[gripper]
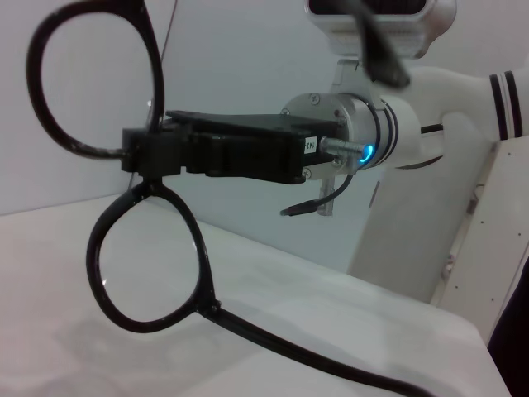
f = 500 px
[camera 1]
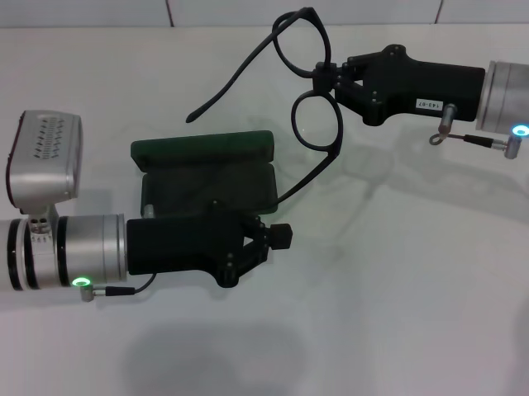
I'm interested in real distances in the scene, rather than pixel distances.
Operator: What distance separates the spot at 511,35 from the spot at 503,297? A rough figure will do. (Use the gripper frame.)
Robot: 81 cm
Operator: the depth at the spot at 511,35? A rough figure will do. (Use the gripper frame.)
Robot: 140 cm
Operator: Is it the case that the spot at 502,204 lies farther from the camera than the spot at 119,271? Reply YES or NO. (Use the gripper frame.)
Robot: YES
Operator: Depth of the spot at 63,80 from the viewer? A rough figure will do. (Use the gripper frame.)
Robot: 60 cm
